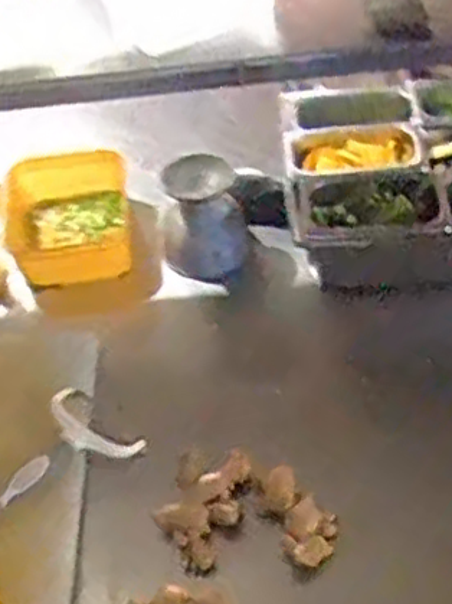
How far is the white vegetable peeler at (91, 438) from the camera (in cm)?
89.9
